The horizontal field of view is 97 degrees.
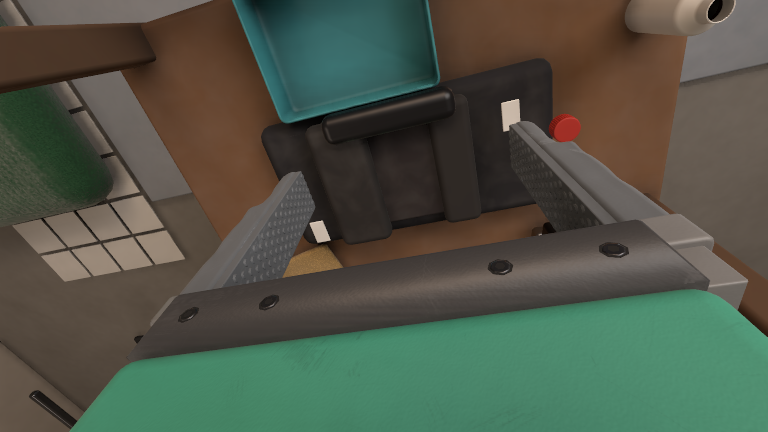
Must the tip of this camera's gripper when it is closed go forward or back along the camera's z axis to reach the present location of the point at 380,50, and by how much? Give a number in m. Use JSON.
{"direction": "forward", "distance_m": 0.232}

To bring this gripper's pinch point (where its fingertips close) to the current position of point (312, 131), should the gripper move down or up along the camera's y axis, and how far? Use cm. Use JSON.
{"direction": "up", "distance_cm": 7.8}

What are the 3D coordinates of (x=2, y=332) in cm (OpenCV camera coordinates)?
(-222.0, 67.8, 196.9)

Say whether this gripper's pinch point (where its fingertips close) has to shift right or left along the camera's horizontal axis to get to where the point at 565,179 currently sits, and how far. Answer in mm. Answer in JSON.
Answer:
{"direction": "right", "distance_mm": 48}

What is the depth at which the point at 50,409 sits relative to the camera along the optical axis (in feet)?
4.457

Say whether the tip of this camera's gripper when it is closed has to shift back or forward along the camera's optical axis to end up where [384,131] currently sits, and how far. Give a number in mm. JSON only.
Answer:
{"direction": "forward", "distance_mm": 213}

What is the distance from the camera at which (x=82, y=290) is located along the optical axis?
1754 millimetres

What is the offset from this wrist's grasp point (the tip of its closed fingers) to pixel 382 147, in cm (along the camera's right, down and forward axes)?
(-1.3, -6.2, 24.7)

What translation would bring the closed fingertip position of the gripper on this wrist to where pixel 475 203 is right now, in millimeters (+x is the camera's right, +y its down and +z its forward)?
(111, 9, 269)

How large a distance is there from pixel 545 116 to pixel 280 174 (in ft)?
1.163

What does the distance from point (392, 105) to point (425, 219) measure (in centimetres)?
18.2

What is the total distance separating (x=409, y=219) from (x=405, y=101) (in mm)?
180

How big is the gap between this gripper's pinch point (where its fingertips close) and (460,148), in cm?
25.2

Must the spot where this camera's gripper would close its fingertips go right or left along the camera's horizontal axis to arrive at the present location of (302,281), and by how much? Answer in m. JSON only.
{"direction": "left", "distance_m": 0.030}

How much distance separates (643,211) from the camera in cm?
8.7

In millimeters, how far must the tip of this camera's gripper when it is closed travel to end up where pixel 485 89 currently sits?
275

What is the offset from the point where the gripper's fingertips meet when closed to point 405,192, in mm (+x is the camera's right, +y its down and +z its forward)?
(18, -7, 278)

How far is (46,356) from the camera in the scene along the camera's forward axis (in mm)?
2066

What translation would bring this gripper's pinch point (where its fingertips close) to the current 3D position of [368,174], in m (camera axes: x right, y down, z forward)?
(-0.031, -0.028, 0.252)

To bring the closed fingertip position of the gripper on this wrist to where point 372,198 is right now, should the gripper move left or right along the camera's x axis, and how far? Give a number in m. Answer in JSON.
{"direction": "left", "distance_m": 0.026}
